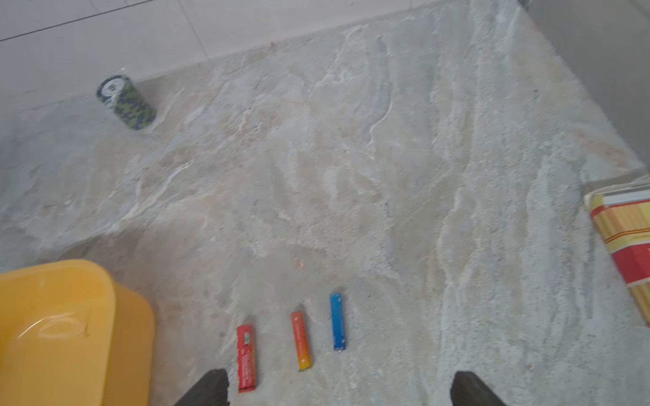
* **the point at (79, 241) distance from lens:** 13.2 inches
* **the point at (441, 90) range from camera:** 13.7 inches
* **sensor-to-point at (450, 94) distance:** 13.5 inches
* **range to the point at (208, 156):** 14.2 inches
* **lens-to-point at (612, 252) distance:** 9.3 inches
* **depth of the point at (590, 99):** 12.2 inches
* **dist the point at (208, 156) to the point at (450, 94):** 11.5 inches
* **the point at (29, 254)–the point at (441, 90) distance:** 19.6 inches
